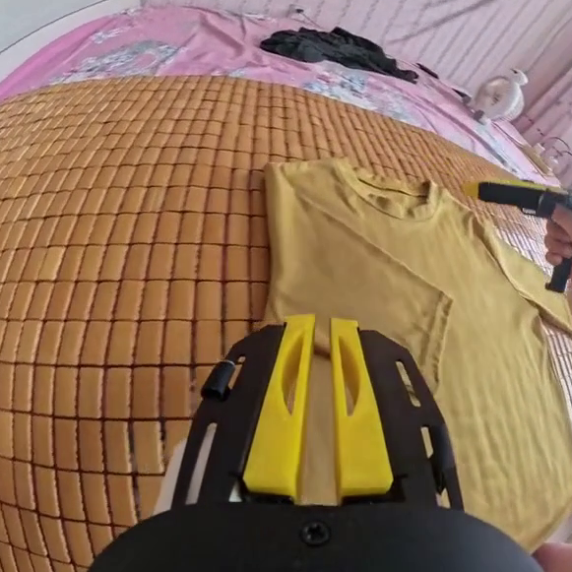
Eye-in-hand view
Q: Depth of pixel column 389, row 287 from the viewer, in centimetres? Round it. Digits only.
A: 31
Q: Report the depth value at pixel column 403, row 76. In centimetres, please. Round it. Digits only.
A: 86
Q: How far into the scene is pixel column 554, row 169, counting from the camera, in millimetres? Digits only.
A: 924
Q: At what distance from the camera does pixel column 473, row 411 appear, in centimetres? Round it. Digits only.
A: 25
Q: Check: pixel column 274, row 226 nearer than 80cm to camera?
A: yes
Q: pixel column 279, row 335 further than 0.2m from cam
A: no
